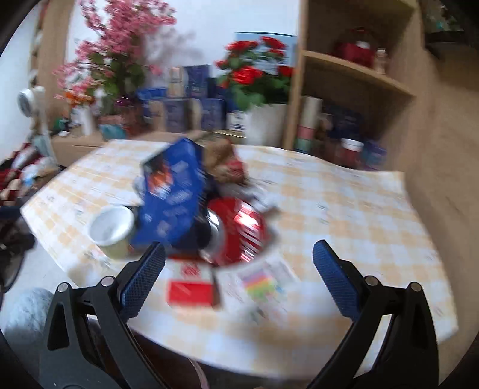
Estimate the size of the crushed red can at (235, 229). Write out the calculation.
Real span ≈ 9.3 cm
Edges: (230, 264), (241, 200)
Span in pixels = √((241 − 230)² + (264 − 200)²) = 65 px
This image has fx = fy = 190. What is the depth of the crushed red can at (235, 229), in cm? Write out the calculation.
Distance from the camera = focal length × real span / span in pixels = 190 × 9.3 / 65 = 27.2 cm
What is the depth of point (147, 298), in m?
0.198
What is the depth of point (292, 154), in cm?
58.1
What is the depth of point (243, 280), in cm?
23.8
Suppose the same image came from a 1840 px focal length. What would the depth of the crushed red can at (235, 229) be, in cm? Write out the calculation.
Distance from the camera = focal length × real span / span in pixels = 1840 × 9.3 / 65 = 263.3 cm
